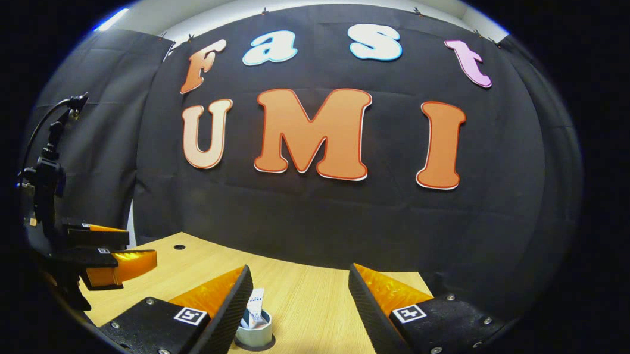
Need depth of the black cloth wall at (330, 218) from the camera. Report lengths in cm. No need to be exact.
The camera is 57 cm from the black cloth wall at (330, 218).
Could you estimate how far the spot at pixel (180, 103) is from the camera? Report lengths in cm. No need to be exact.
Looks like 71 cm.
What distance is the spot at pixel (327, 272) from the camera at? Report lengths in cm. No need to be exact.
Estimated at 58 cm.
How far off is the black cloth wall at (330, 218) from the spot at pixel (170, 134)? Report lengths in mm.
Best guess: 822 mm.
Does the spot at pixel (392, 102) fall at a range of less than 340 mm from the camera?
no
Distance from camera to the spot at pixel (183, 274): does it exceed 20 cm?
yes
